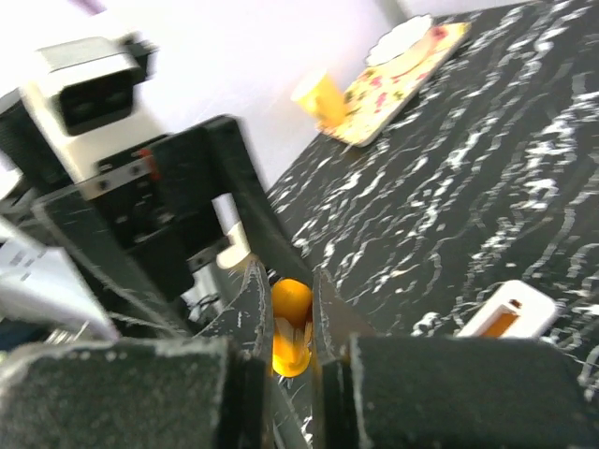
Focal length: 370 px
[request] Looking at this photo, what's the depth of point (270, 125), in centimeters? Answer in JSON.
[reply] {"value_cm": 83.0}
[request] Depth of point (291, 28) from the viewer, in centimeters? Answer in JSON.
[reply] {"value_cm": 77.4}
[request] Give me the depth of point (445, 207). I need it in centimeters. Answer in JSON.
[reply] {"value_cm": 46.9}
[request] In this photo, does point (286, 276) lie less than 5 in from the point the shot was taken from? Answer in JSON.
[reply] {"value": false}
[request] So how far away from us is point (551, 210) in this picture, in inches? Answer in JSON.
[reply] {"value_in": 14.7}
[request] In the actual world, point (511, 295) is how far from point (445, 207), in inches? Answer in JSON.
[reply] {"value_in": 6.4}
